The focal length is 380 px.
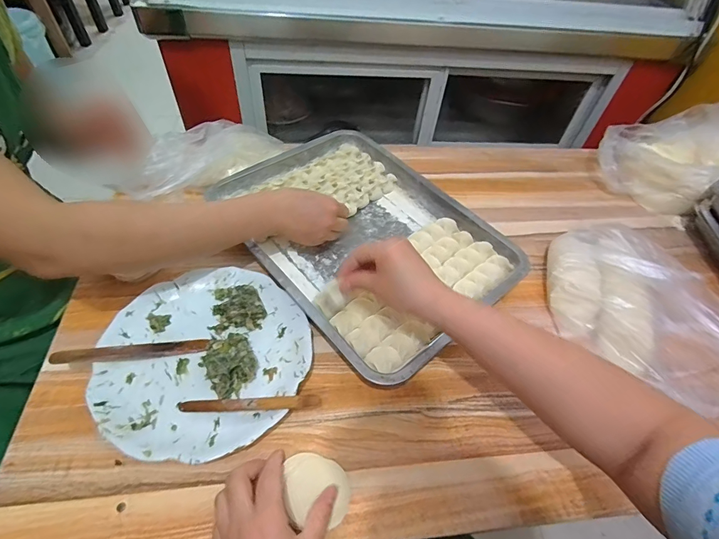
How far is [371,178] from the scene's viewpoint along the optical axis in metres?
0.629

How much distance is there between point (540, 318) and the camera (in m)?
0.500

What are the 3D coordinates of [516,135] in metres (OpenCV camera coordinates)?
(0.463, -0.394, 1.128)

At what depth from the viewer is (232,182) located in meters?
0.573

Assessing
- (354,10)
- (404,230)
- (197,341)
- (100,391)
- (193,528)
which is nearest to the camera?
(193,528)

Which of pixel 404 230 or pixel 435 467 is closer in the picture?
pixel 435 467

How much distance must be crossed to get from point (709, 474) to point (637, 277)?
0.295m

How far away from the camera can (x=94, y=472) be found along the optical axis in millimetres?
357

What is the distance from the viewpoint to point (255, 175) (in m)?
0.589

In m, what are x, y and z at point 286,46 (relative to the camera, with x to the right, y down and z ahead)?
(-0.160, -0.490, 0.841)

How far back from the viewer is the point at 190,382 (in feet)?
1.324

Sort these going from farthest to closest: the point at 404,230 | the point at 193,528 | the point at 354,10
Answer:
the point at 354,10, the point at 404,230, the point at 193,528

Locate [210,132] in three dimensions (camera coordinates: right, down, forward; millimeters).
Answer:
(-240, -221, 618)

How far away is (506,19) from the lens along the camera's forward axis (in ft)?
3.342

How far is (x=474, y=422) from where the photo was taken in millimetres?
413

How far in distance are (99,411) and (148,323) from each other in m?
0.103

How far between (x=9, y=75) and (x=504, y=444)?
2.454 feet

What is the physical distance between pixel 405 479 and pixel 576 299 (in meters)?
0.309

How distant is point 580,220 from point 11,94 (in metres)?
0.812

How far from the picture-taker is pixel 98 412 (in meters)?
0.363

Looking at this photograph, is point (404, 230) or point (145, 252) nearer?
point (145, 252)

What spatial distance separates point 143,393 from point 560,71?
1.135 meters

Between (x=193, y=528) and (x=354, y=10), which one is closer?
(x=193, y=528)
